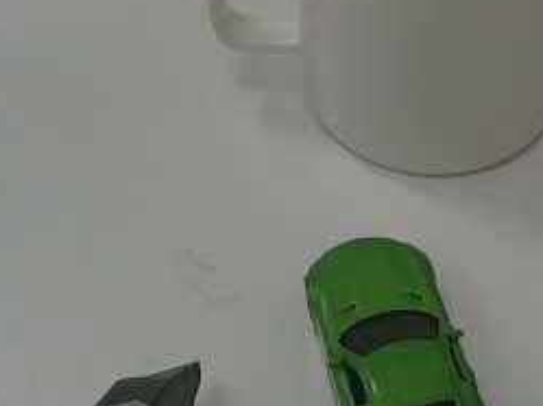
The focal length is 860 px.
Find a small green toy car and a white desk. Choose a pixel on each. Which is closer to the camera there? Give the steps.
Small green toy car: at (400, 345), depth ~ 22.3 cm
White desk: at (5, 223), depth ~ 27.2 cm
Compare the depths: 22.3 < 27.2
Closer: small green toy car
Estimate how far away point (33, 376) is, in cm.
24.0
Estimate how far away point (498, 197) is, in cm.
28.5
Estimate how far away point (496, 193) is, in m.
0.29
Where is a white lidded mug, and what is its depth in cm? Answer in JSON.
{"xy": [439, 7], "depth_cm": 23.6}
